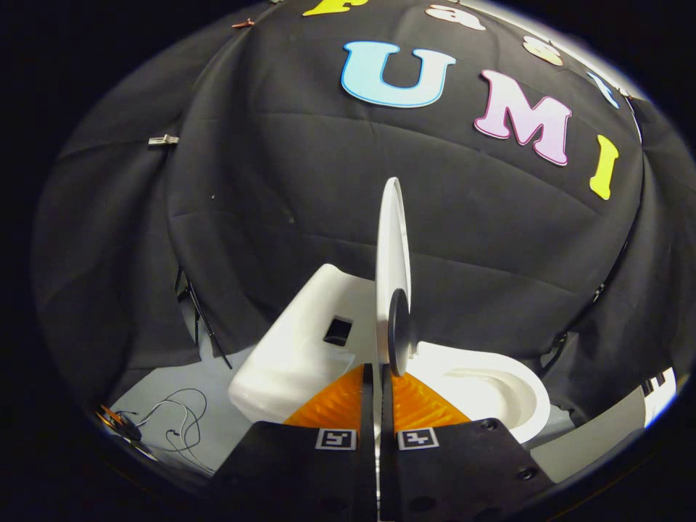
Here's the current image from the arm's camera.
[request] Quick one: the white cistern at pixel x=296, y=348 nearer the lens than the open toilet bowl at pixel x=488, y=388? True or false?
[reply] true
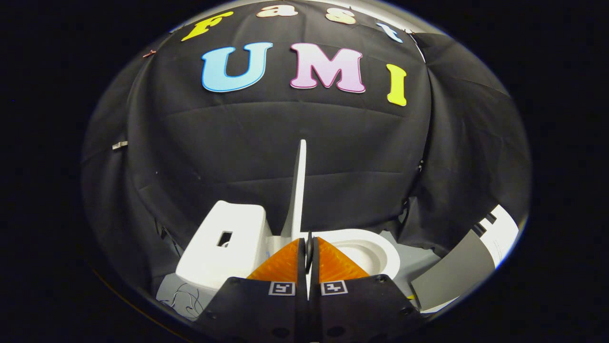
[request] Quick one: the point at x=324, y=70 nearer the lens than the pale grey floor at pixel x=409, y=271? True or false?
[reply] true
